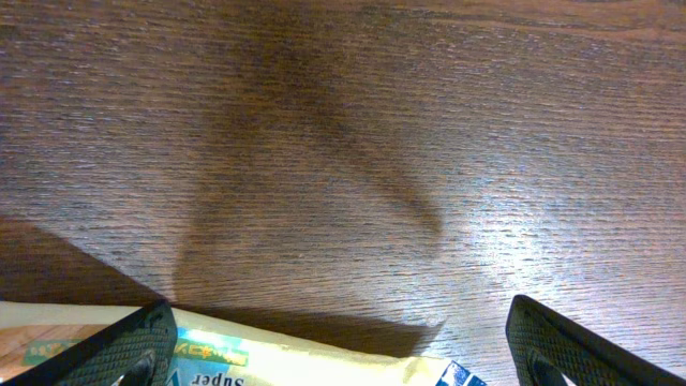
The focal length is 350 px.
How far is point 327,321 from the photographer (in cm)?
11.3

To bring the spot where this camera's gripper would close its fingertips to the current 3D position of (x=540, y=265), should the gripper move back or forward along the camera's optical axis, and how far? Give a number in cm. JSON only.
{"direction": "forward", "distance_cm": 2.4}

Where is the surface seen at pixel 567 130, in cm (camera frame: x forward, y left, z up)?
(10.1, -6.6, 1.9)

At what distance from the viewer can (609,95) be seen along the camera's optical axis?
0.10 m

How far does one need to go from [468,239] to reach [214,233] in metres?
0.08

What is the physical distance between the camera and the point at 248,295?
10.5 centimetres

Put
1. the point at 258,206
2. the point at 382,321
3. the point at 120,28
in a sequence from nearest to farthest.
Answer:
the point at 120,28 → the point at 258,206 → the point at 382,321

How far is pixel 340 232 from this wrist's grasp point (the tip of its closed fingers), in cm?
2.3

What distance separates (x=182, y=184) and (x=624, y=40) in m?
0.12

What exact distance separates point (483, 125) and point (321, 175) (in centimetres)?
4.7

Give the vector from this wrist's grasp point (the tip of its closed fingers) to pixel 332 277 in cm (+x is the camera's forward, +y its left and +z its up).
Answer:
(1.2, 0.2, 0.8)

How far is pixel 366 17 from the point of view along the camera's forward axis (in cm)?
8.2

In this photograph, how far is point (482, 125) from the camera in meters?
0.10

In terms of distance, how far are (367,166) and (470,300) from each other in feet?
0.21

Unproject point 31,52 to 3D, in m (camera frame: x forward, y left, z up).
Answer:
(0.074, 0.067, 0.030)

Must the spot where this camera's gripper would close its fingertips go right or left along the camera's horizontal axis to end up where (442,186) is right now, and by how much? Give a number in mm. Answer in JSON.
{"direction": "right", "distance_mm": 30}

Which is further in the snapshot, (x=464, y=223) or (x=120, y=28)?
(x=464, y=223)

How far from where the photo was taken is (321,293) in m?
0.11

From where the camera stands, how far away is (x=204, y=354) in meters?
0.10

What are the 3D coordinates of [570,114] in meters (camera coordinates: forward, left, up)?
(0.100, -0.065, 0.023)

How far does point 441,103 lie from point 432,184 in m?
0.02

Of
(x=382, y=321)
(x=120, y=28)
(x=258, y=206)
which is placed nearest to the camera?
(x=120, y=28)

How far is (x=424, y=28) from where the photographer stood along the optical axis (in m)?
0.09

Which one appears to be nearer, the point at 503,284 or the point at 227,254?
the point at 227,254

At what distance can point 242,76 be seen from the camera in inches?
3.23

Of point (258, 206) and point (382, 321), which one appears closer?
point (258, 206)

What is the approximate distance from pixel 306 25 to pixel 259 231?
5.4 centimetres
